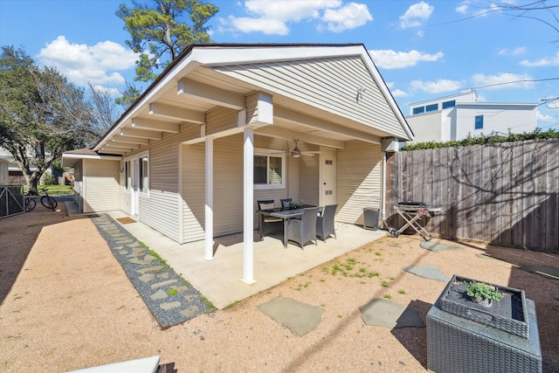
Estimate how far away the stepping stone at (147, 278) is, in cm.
389.6
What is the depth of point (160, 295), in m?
3.307
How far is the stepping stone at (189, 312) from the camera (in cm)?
291.0
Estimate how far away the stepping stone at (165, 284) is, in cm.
364.5
